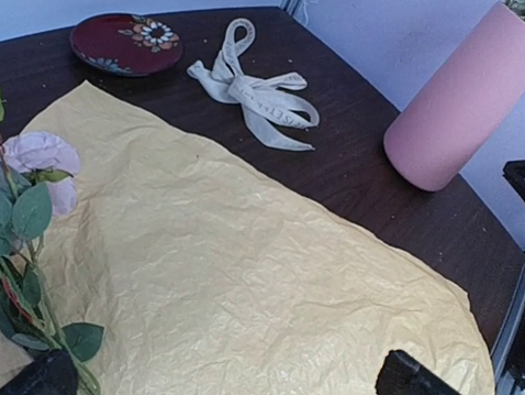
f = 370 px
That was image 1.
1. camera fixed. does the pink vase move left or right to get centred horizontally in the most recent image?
Left
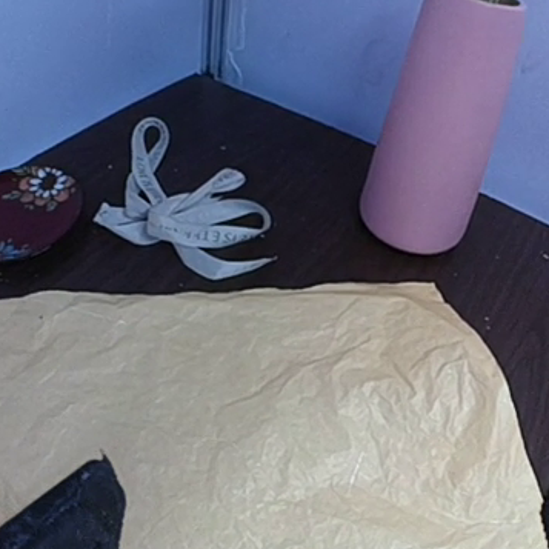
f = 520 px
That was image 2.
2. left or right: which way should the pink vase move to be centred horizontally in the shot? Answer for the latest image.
Left
